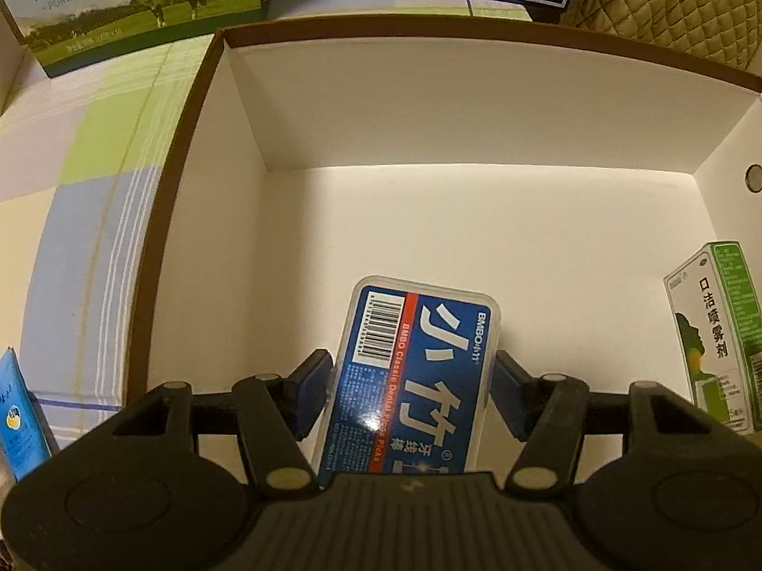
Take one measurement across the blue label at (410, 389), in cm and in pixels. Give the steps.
True span ≈ 5.1 cm
Edge pixels: (333, 373), (484, 406)
Span in the image = √((484 − 333)² + (406 − 373)²) = 155 px
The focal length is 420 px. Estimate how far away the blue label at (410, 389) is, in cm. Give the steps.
Distance = focal length × true span / span in the image = 420 × 5.1 / 155 = 13.8 cm
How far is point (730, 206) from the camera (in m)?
0.252
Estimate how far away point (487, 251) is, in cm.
25.4
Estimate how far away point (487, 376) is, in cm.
13.6
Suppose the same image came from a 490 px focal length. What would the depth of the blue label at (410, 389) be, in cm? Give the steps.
Distance = focal length × true span / span in the image = 490 × 5.1 / 155 = 16.1 cm
